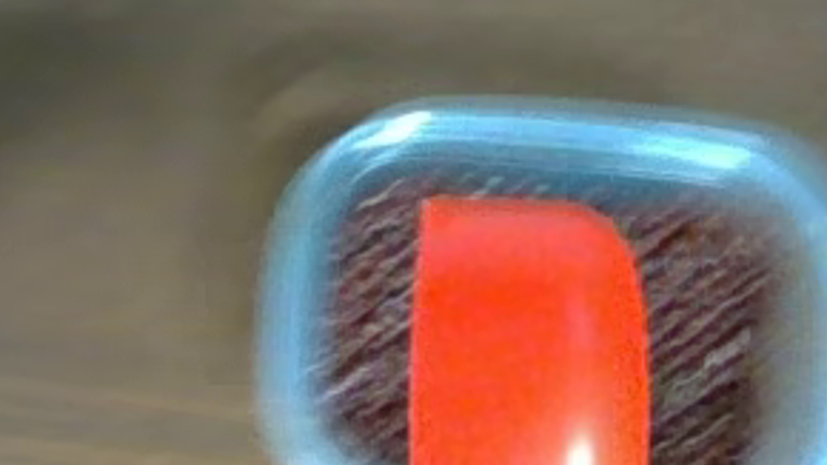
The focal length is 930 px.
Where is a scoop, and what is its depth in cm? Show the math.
Position in the image: (528, 318)
Opposite edges: (413, 439), (646, 449)
Span in pixels = sqrt((646 - 413)^2 + (449 - 439)^2) = 233 px
True span: about 2.8 cm
Distance from the camera = focal length * true span / span in pixels = 930 * 2.8 / 233 = 11.2 cm
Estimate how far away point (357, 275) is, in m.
0.273
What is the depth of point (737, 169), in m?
0.262
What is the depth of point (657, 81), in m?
0.344
